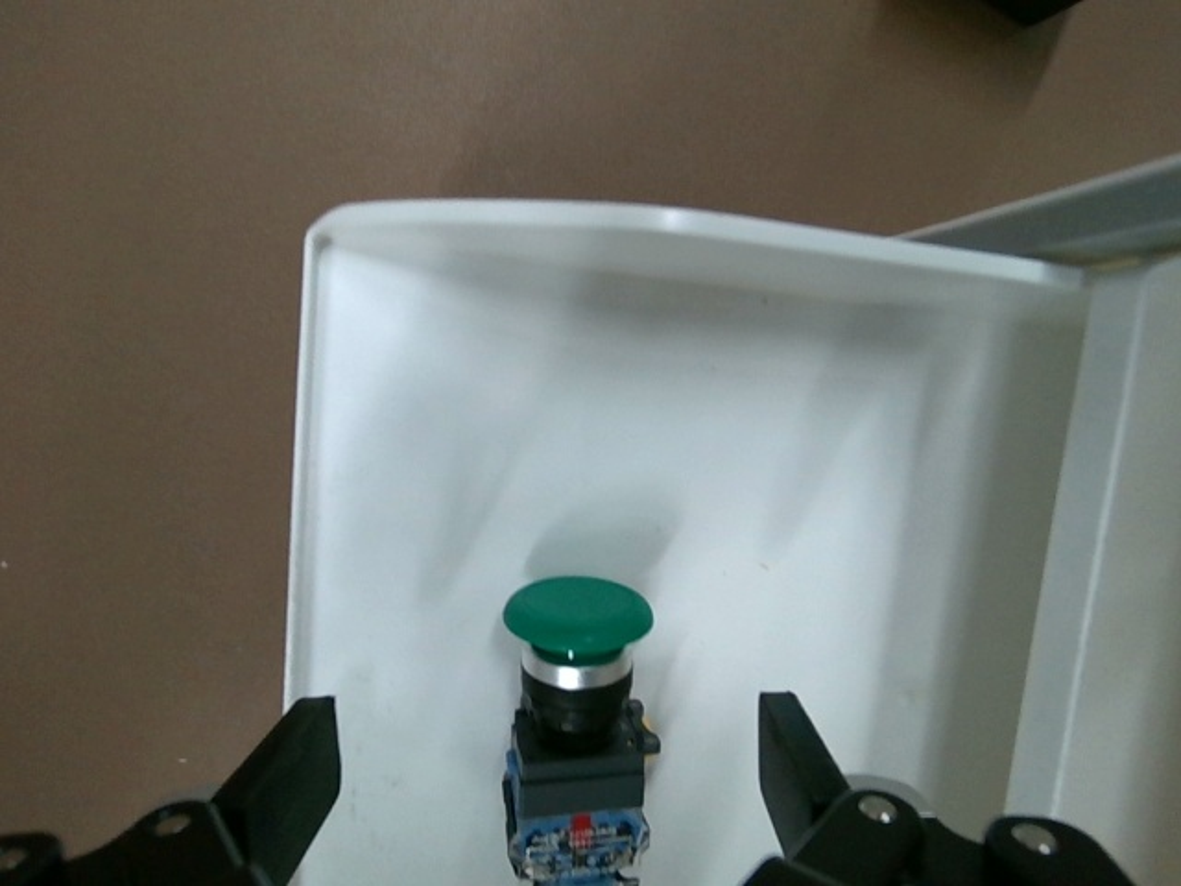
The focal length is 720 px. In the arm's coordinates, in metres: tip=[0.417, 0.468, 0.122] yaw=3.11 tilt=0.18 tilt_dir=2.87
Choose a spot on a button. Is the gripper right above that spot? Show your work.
Button: pixel (578, 711)
Going straight down, the gripper lands at: (543, 687)
Offset right in the image ~ 0.008 m
Offset up in the image ~ -0.007 m
Image right, in the arm's axes = (cos(yaw), sin(yaw)) = (cos(3.11), sin(3.11)) = (-1.000, 0.032)
Image up, in the arm's axes = (-sin(yaw), cos(yaw)) = (-0.032, -1.000)
Move = offset right * image right + offset up * image up = 0.008 * (-1.000, 0.032) + (-0.007) * (-0.032, -1.000) = (-0.008, 0.007) m
New position = tip + move = (0.417, 0.468) + (-0.008, 0.007) = (0.409, 0.475) m
Length of the move = sqrt((-0.008)**2 + 0.007**2) = 0.011 m
Lined up (within 0.02 m)? 0.011 < 0.02, so yes
